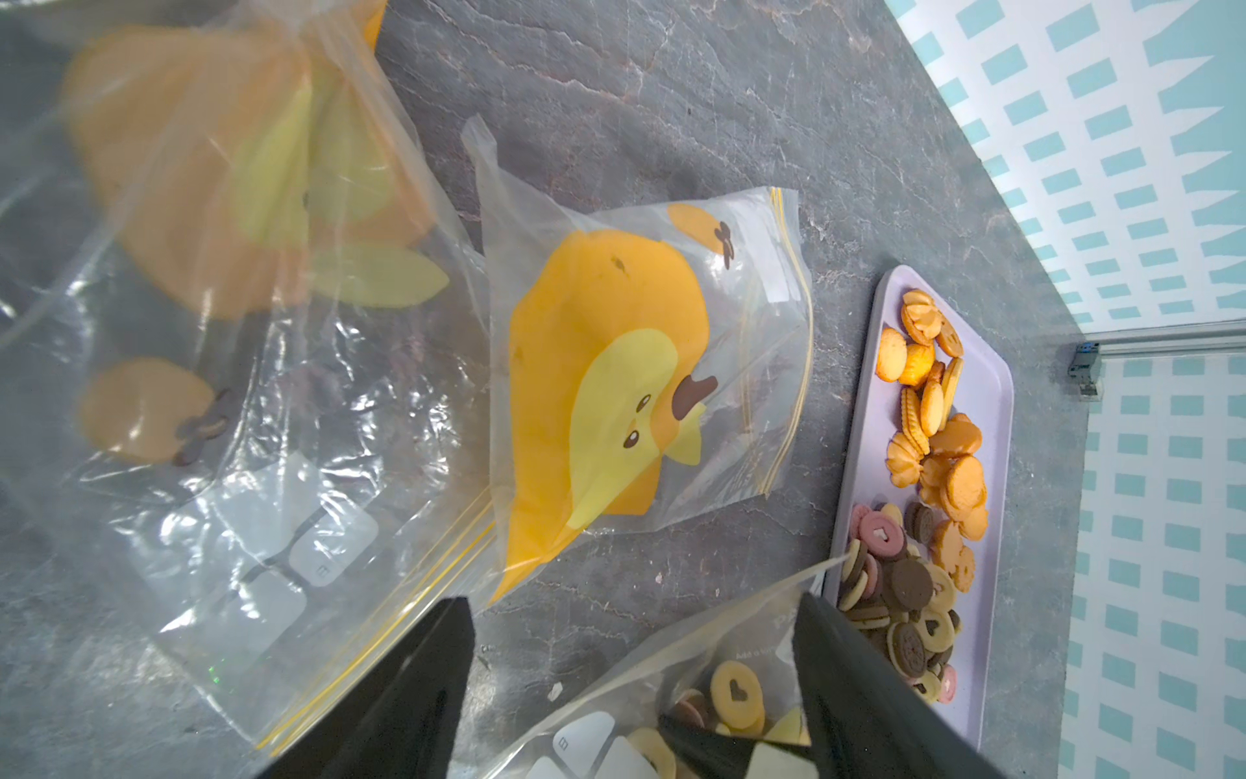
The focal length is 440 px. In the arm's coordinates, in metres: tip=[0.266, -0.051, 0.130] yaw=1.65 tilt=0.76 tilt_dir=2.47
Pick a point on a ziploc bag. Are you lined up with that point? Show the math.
Ziploc bag: pixel (651, 306)
Going straight down, the gripper lands at: (543, 557)
Error right in the image: about 0.025 m
Error up in the image: about 0.073 m
Image right, in the arm's axes = (cos(yaw), sin(yaw)) = (cos(1.65), sin(1.65)) = (-0.079, 0.997)
Image up, in the arm's axes = (-sin(yaw), cos(yaw)) = (-0.997, -0.079)
Move = error right * image right + error up * image up = 0.025 * (-0.079, 0.997) + 0.073 * (-0.997, -0.079) = (-0.075, 0.019) m
Target = tip + move = (0.266, -0.051) + (-0.075, 0.019) = (0.191, -0.032) m
Distance to move = sqrt((-0.075)^2 + 0.019^2) = 0.077 m
Lined up (within 0.02 m)? 0.077 >= 0.02, so no
